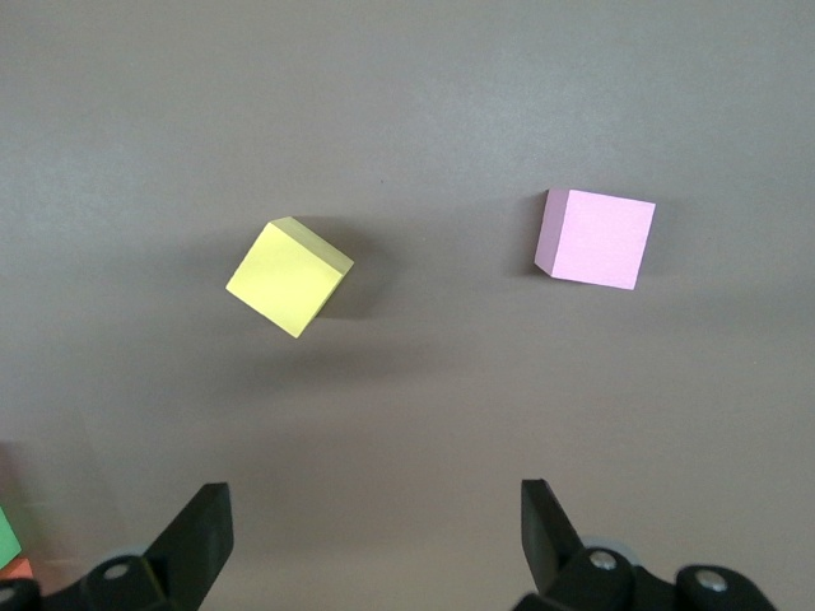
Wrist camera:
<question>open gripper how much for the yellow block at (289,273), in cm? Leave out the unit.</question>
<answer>6.3</answer>
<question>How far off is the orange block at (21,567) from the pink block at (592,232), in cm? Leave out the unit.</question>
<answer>61.6</answer>
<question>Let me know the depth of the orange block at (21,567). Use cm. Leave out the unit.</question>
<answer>48.7</answer>
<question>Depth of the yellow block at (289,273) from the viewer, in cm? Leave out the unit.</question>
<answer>34.8</answer>
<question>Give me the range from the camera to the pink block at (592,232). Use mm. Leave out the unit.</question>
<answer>331</answer>
